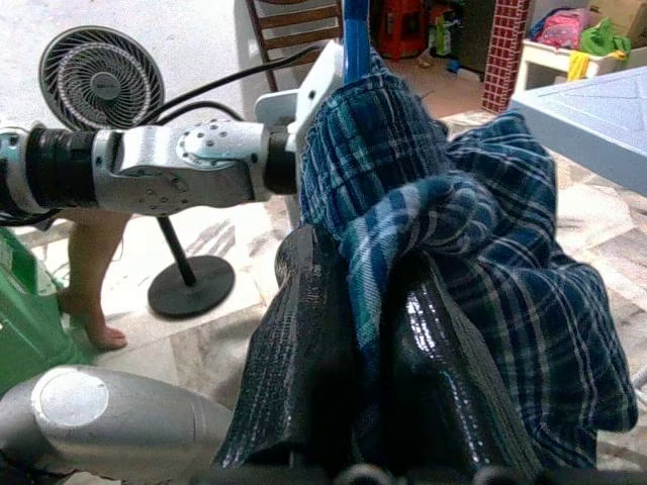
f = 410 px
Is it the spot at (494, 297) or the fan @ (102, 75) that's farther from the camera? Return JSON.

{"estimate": "fan @ (102, 75)"}

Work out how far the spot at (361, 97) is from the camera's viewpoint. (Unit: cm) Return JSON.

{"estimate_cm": 8.9}

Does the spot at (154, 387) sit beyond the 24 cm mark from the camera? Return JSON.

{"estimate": true}

